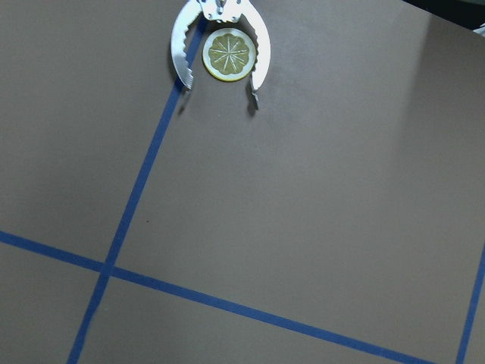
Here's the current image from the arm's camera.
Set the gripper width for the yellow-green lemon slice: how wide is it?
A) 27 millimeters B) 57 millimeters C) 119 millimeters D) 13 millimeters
B) 57 millimeters
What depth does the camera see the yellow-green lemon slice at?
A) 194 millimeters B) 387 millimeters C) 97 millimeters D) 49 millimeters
B) 387 millimeters
